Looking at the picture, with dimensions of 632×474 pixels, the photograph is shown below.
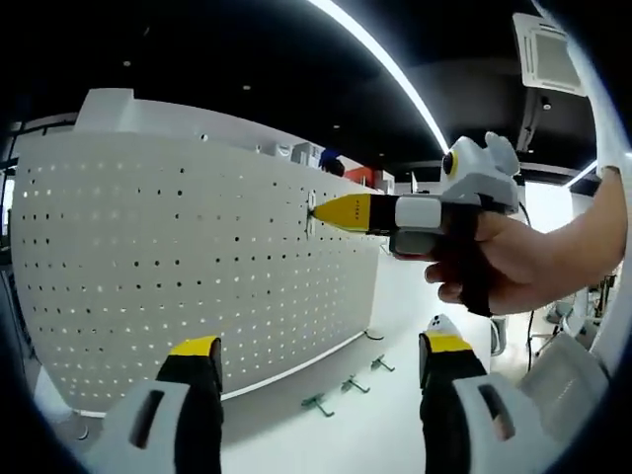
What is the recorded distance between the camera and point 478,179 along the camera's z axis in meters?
0.12

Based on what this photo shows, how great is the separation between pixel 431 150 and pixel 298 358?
4708 mm

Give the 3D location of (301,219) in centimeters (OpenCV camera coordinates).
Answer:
(-2.7, -3.4, 32.4)

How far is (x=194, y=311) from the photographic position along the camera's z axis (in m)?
0.21

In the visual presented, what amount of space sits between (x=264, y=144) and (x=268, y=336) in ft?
9.99

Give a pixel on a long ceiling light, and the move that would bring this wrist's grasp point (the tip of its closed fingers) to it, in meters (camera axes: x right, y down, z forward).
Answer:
[395,75], offset (0.780, -1.732, 1.387)

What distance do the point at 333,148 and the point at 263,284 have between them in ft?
13.11

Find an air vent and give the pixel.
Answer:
[545,49]

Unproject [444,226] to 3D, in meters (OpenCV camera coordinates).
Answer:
(0.087, -0.010, 0.126)

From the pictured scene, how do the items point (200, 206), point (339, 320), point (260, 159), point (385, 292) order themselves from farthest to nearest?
point (385, 292)
point (339, 320)
point (260, 159)
point (200, 206)

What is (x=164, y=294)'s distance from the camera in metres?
0.19

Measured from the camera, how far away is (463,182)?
0.13 meters

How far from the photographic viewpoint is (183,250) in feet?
0.66

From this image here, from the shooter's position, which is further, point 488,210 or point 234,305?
point 234,305

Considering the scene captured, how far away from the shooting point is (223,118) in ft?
7.51

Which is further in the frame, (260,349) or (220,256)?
(260,349)

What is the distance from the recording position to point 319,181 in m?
0.34

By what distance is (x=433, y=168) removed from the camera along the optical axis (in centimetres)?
461.8

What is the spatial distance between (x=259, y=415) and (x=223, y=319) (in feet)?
0.53
